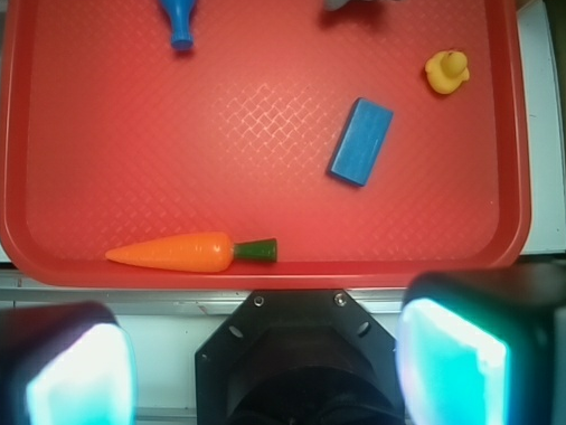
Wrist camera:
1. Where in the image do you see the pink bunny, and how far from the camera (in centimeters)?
Not in this picture
